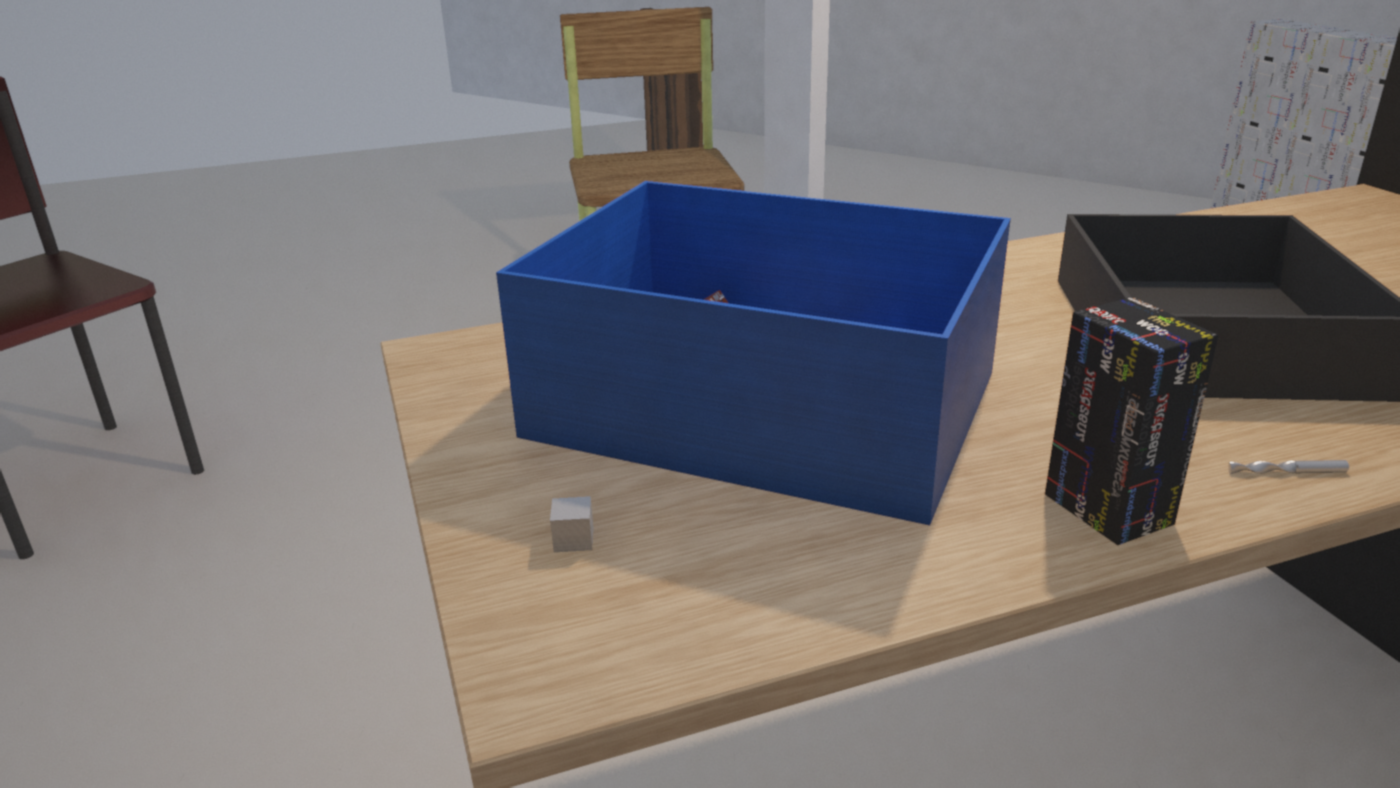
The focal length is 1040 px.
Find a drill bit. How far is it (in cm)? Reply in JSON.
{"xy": [1292, 466], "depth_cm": 90.6}
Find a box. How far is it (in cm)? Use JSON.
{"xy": [1128, 417], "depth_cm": 78.1}
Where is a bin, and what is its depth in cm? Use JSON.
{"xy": [1247, 284], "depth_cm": 128.4}
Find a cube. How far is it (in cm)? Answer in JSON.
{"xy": [571, 524], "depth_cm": 82.2}
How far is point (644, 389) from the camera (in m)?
0.910
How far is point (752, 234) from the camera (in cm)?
113.1
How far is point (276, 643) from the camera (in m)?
1.853
